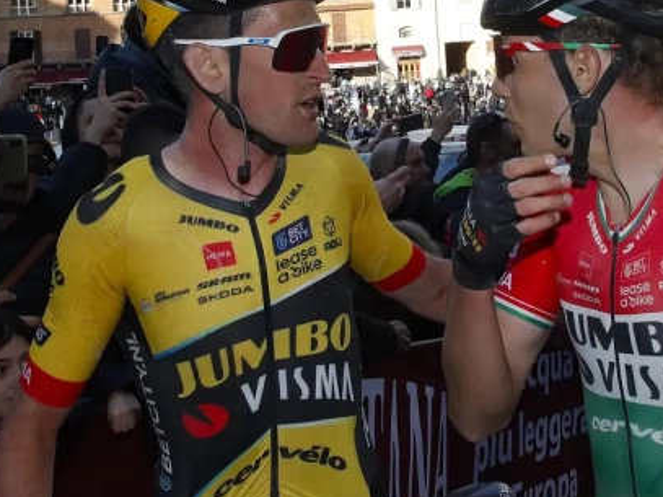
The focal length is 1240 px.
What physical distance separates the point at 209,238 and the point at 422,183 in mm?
4624

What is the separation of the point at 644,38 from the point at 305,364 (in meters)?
0.97

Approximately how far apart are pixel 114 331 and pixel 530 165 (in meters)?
1.03

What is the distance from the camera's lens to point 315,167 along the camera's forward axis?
2.82 m

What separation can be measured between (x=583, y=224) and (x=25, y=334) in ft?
5.67

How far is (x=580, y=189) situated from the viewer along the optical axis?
2606 millimetres

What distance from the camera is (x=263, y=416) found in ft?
8.52

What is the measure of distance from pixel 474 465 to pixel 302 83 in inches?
114

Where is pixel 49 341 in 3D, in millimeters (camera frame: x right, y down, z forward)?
(-573, 190, 2579)

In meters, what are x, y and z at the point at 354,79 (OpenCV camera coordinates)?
(1.39, -10.21, 75.52)

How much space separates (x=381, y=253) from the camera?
298cm

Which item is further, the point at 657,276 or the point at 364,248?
the point at 364,248

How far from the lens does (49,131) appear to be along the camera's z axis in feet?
176

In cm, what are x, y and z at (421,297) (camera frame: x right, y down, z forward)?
(22, 12, 310)

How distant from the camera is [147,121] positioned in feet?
11.8

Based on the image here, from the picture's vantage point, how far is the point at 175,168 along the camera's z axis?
2.70 metres

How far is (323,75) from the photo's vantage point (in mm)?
2701

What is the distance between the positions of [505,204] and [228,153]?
689 millimetres

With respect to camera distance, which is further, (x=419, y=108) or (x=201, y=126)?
(x=419, y=108)

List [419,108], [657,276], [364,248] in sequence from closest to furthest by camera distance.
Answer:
[657,276]
[364,248]
[419,108]

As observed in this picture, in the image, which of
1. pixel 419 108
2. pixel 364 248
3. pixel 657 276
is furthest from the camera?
pixel 419 108

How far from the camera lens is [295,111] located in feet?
8.76
